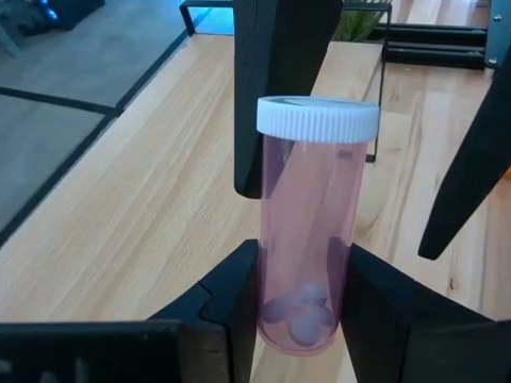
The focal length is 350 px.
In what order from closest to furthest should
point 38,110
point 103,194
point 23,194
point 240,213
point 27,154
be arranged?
1. point 240,213
2. point 103,194
3. point 23,194
4. point 27,154
5. point 38,110

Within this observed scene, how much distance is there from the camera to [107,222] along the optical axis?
0.765 feet

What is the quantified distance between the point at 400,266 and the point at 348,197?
0.28 m

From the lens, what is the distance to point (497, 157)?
67mm

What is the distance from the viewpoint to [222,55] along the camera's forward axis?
0.34 m

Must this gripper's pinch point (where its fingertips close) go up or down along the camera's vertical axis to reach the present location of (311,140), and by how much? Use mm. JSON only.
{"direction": "up", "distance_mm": 30}

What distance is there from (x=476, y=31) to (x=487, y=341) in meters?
0.58

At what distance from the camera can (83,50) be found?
2.57 m

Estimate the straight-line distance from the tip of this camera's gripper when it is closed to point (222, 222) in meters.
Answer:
0.11

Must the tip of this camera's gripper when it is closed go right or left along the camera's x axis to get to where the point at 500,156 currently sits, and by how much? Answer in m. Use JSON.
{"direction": "right", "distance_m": 0.036}

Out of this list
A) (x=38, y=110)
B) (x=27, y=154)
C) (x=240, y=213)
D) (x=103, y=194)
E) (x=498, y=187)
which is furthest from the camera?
(x=38, y=110)

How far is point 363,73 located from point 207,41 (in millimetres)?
170

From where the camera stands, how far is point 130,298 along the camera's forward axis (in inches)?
7.72

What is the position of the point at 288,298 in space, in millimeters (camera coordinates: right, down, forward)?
(8, 26, 85)

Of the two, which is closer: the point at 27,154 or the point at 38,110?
the point at 27,154

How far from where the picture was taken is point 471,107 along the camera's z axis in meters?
0.43

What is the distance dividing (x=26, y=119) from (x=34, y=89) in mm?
335

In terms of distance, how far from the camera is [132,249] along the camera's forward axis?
0.22m

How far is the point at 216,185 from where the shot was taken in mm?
235

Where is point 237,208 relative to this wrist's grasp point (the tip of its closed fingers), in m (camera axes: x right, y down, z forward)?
(-0.023, -0.010, 0.111)

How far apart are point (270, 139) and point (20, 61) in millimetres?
3300

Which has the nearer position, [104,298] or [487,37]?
[104,298]

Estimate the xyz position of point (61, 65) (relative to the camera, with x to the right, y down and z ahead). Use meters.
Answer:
(-1.401, -0.910, 2.498)

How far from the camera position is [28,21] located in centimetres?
282.5

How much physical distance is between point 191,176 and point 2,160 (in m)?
2.22

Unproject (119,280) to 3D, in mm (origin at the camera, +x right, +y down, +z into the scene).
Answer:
(-80, 53, 204)

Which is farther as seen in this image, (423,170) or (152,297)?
(423,170)
